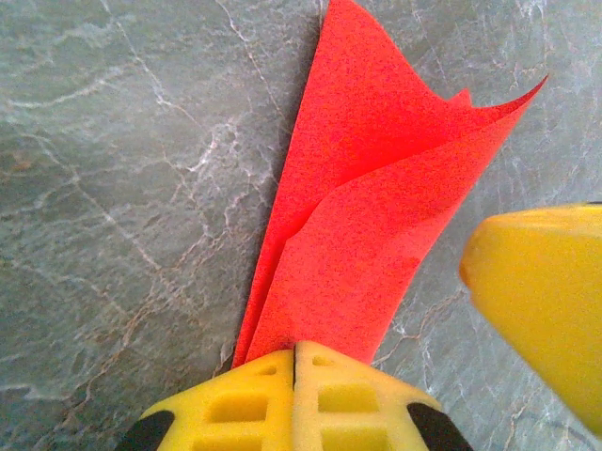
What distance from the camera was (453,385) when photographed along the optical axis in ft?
0.473

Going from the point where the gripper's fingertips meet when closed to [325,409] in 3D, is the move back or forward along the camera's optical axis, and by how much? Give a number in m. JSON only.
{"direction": "back", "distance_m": 0.025}

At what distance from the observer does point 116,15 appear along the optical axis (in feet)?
0.215

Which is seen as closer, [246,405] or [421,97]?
[246,405]

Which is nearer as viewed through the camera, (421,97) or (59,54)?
(59,54)

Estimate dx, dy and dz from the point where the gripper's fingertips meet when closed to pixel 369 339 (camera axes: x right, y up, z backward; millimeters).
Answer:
(20, 1, -16)

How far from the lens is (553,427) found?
0.701 ft

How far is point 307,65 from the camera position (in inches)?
3.59

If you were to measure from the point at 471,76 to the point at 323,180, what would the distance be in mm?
84

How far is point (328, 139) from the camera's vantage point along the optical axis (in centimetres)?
9.4

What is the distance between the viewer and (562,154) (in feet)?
0.630

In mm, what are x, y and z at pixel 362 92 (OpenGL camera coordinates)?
(18, 36, -99)

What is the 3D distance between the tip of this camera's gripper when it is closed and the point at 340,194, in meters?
0.044

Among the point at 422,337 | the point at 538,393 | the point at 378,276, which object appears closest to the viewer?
the point at 378,276

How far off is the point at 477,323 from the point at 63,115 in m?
0.156

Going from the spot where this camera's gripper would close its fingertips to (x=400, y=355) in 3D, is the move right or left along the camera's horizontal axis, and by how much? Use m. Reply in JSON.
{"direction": "right", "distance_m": 0.033}

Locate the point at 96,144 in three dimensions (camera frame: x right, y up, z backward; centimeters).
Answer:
(-3.6, 1.5, -6.5)

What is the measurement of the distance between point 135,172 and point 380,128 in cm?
6.5

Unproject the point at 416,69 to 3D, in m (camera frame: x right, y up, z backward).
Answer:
(0.038, 0.049, -0.116)

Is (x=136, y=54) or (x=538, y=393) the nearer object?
(x=136, y=54)

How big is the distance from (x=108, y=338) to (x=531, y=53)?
0.643ft

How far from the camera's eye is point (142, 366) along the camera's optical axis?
0.073 metres

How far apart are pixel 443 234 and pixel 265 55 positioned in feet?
0.284

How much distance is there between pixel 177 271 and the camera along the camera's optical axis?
0.076 m

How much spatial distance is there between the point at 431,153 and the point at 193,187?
7.4 centimetres

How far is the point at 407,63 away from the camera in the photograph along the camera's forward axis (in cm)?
10.8

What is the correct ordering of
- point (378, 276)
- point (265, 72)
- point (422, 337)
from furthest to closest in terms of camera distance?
point (422, 337) > point (378, 276) > point (265, 72)
